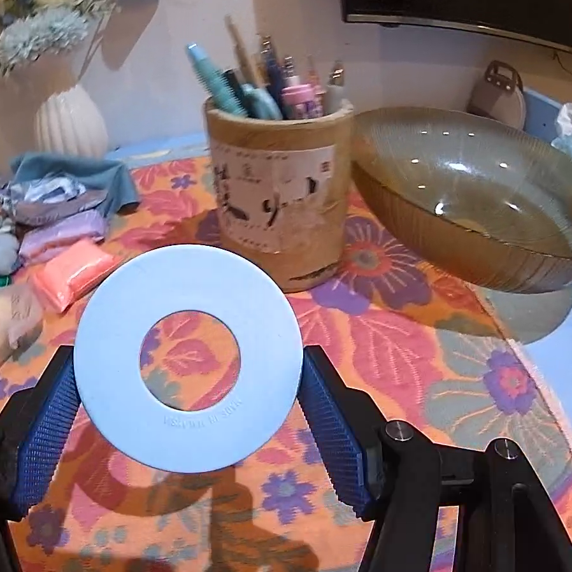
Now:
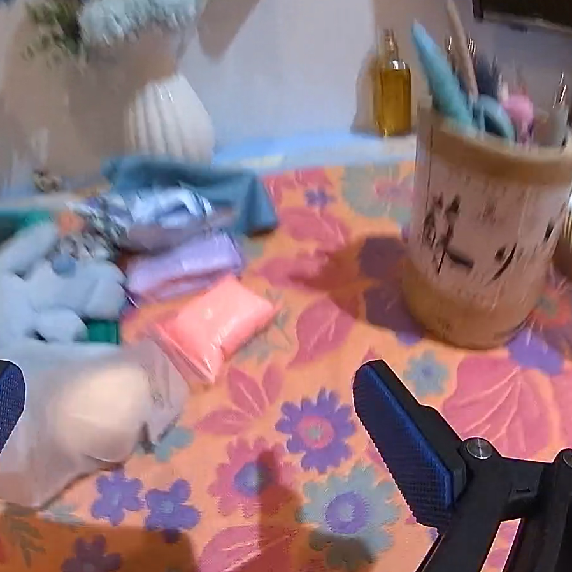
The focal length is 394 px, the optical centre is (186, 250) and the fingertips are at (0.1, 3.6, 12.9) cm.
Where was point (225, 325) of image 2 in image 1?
[75, 271]
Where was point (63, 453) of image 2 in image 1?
out of view
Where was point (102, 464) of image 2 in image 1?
out of view
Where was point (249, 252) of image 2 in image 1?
[115, 225]
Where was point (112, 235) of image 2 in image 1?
[14, 215]
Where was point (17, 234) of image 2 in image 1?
out of view
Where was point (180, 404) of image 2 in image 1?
[34, 322]
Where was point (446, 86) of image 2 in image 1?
[214, 80]
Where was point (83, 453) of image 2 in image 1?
out of view
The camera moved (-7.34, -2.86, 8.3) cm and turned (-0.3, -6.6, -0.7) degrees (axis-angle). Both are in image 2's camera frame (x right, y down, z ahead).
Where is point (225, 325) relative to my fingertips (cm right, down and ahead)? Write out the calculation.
In image 1: (75, 271)
Lens distortion: small
Without the rotation = (75, 271) rotated by (0.3, 6.6, 0.7) degrees = (122, 267)
Parallax in x = 122 − 225 = -103 px
Pixels from centre = 122 − 186 = -64 px
Depth = (focal length × move right − pixels from centre × move ahead) ÷ parallax = (394 × (-7.34) − (-64) × 8.3) ÷ (-103) = (-2891.96 − (-531.2)) ÷ (-103) = -2360.76 ÷ (-103) = 22.9 cm
Right of the camera = (x − centre x) × depth ÷ focal length = (225 − 186) × 22.9 ÷ 394 = 2.3 cm
Down from the camera = (y − centre y) × depth ÷ focal length = (325 − 250) × 22.9 ÷ 394 = 4.4 cm
Offset = (right, down, depth) − fingertips = (2.3, 4.4, 22.9) − (0.1, 3.6, 12.9) = (2.2, 0.8, 10.0) cm
Would closing now pinch that exact spot? no
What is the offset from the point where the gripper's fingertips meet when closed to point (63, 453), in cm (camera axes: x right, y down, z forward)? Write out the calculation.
In image 1: out of view, so can't triangulate
Depth ≈ 16.4 cm
Right of the camera ≈ -5.9 cm
Down from the camera ≈ 9.7 cm
Offset = (right, down, depth) − fingertips = (-5.9, 9.7, 16.4) − (0.1, 3.6, 12.9) = (-6.0, 6.1, 3.5) cm
Would closing now pinch that exact spot? no
